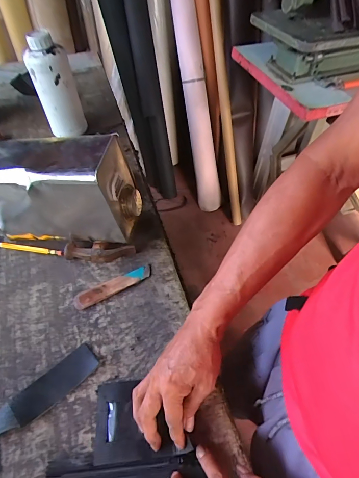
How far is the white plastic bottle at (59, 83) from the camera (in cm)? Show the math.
Opposite edges: (33, 30), (77, 136)
Actual size ≈ 25.2 cm
Size in the image = √((77 − 33)² + (136 − 30)²) = 115 px
Focal length ≈ 310 px
Distance = focal length × actual size / size in the image = 310 × 25.2 / 115 = 67.9 cm
